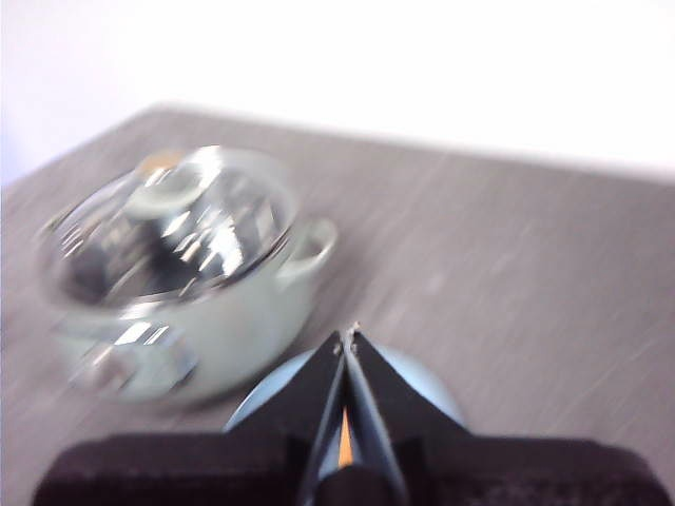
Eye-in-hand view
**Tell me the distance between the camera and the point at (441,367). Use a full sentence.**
From the viewpoint of this photo, the point at (441,367) is 47 centimeters away.

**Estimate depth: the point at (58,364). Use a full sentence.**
From the lens, the point at (58,364) is about 51 centimeters away.

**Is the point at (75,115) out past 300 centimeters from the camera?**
No

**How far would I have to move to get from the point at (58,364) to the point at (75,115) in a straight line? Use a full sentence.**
A straight line from the point at (58,364) to the point at (75,115) would be 93 centimeters long.

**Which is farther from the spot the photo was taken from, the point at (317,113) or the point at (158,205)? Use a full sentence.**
In terms of distance to the camera, between the point at (317,113) and the point at (158,205) the larger belongs to the point at (317,113).

